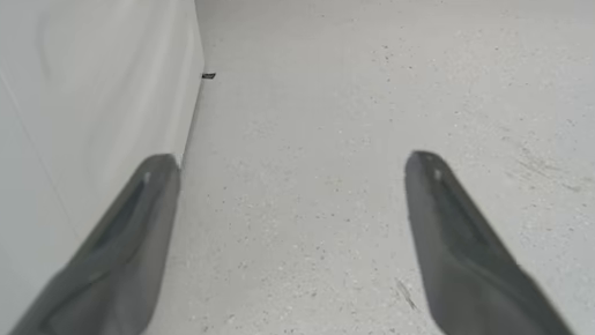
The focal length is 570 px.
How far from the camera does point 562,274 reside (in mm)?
546

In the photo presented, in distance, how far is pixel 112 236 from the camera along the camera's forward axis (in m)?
0.089

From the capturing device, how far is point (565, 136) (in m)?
0.659

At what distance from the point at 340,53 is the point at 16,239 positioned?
0.556 meters

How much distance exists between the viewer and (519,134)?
664 mm

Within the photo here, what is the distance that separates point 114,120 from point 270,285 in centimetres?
22.2

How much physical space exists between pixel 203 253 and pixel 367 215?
168 millimetres

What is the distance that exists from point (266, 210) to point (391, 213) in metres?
0.128

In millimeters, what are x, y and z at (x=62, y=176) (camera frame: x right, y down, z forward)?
(-139, 5, 339)

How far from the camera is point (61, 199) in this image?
13.30 inches

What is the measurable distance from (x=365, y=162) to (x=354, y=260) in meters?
0.127

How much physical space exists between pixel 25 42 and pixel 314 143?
0.411m

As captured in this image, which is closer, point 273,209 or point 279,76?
point 273,209

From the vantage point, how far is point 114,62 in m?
0.408

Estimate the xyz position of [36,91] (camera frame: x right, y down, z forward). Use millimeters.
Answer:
(-141, -41, 301)

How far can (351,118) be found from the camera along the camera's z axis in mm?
689

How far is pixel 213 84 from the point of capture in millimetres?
731

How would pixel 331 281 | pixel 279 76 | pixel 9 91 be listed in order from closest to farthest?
pixel 9 91 < pixel 331 281 < pixel 279 76

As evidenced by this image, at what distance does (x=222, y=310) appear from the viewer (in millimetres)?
531

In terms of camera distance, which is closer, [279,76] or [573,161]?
[573,161]

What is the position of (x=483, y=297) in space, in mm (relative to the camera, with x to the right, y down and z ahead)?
(26, 18, 85)

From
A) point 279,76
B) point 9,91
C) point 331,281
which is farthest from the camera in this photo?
point 279,76

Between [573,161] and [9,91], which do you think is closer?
[9,91]
